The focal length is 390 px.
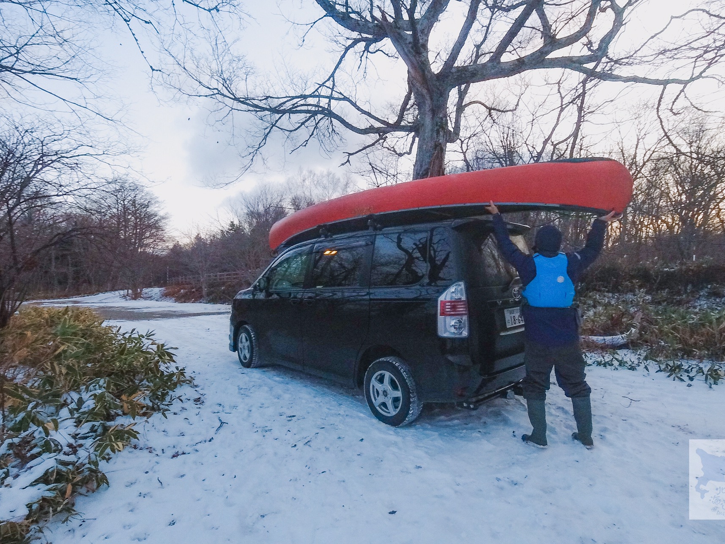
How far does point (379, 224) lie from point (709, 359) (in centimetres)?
470

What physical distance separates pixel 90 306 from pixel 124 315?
6496 mm

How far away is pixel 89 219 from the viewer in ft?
18.8

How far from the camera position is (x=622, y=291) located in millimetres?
9257

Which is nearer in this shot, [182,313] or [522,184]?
[522,184]

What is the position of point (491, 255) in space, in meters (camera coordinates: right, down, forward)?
(1.09, -0.14, 3.29)

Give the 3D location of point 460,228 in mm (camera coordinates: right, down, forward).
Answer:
(798, -349, 3177)

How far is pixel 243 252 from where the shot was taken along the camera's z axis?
1770cm

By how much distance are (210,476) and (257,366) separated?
8.39 ft

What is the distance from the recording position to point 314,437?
3.29 meters

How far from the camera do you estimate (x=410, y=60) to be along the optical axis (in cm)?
767

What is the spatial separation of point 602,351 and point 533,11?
6.83m

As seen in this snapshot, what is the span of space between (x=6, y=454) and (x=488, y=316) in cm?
348

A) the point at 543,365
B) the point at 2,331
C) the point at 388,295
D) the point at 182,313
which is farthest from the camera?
the point at 182,313

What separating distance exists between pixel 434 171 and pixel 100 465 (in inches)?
273

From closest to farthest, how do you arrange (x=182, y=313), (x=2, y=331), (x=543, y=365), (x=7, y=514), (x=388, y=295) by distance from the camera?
(x=7, y=514), (x=543, y=365), (x=388, y=295), (x=2, y=331), (x=182, y=313)

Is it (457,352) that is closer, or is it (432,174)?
(457,352)

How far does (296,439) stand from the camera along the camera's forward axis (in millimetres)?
3272

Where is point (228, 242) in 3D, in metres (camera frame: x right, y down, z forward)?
(-6.57, -1.47, 19.73)

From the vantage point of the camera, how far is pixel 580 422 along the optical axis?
2.93 m

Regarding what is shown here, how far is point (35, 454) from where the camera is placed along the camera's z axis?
276 cm

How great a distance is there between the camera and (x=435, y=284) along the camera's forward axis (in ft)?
10.3
